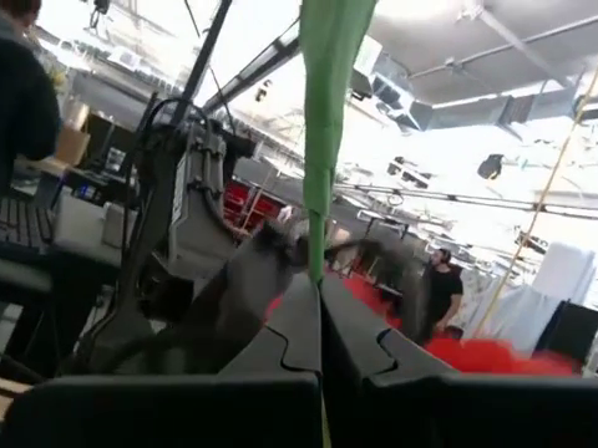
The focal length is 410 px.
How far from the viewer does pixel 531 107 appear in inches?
123.31

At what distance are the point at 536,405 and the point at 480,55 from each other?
349.0cm

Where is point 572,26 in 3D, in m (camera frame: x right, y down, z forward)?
(1.606, -1.164, 2.464)

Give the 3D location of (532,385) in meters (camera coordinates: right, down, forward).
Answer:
(0.020, 0.014, 0.036)

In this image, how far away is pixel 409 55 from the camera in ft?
11.010

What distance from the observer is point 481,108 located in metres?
3.533

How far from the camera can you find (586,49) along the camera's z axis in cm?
260.1

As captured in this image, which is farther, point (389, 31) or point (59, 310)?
point (389, 31)

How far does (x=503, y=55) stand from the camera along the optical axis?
9.633 ft

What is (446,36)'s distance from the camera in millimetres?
2950

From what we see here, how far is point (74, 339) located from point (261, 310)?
2.077 ft

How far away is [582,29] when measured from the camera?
245.8 centimetres

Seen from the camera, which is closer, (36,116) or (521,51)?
(36,116)

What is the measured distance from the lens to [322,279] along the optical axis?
10.1 cm

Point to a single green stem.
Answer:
(325,112)

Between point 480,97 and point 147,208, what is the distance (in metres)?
3.750

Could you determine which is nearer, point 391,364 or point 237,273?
point 391,364

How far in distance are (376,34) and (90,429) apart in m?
3.593
